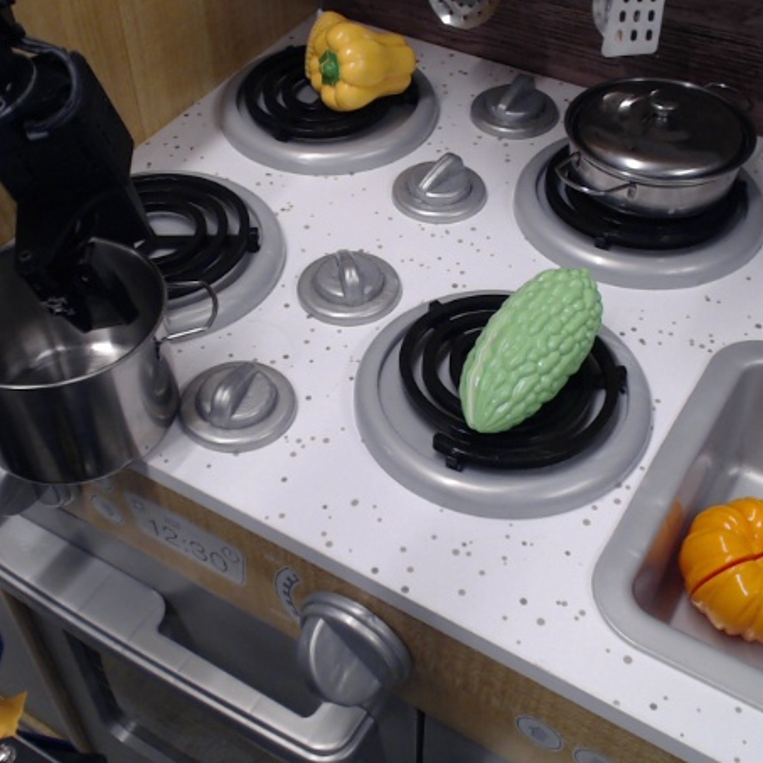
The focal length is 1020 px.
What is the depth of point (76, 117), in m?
0.373
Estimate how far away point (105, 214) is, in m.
0.467
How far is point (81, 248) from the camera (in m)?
0.406
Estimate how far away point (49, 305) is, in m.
0.402
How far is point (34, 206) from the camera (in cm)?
40.4
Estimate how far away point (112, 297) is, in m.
0.421
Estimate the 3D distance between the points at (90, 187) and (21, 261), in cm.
4.0
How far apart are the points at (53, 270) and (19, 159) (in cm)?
4.4
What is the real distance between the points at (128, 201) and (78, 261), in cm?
6.8
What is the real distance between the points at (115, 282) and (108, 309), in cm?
1.7
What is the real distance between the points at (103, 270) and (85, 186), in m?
0.035
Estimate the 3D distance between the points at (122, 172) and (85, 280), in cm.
4.6
